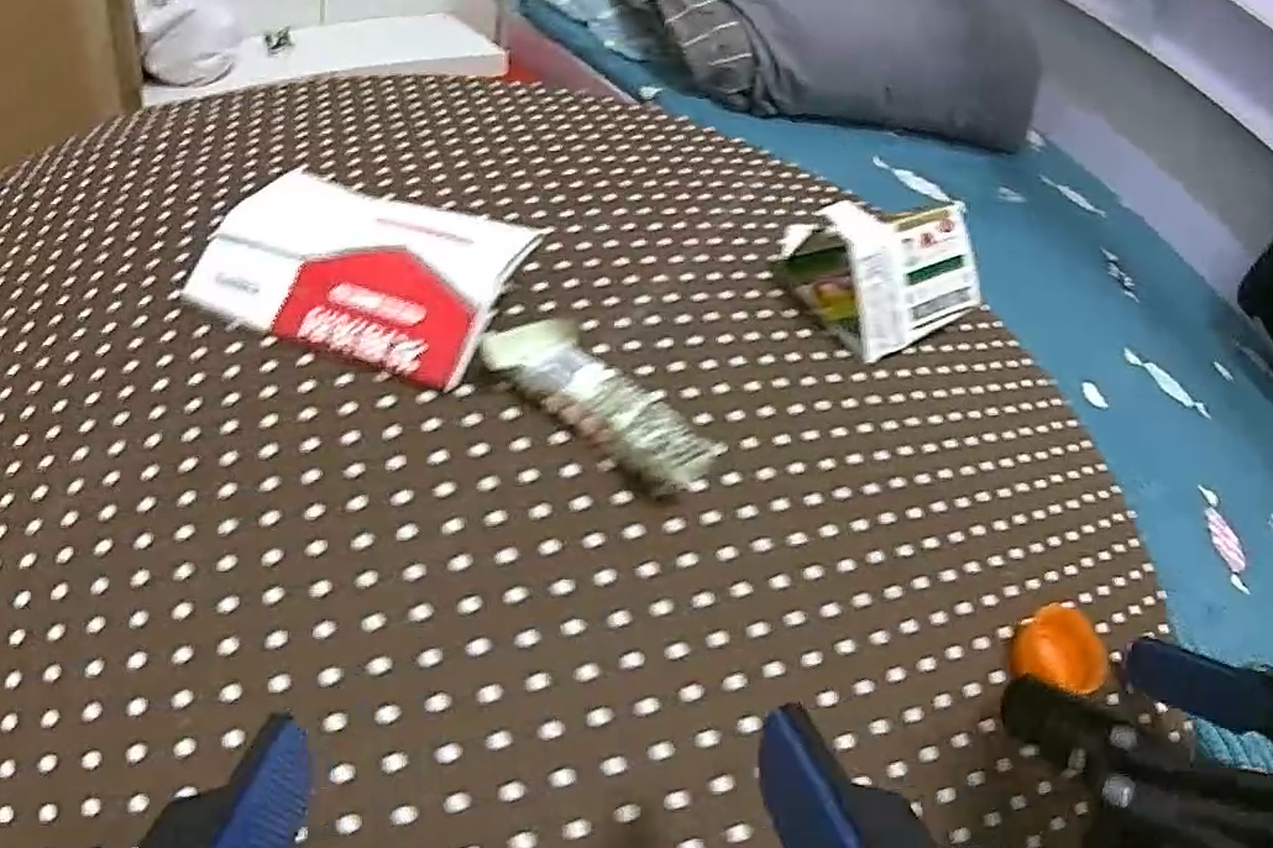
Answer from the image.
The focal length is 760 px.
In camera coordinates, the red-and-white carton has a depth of 0.226 meters.
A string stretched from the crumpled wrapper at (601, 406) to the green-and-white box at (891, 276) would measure 0.133 meters.
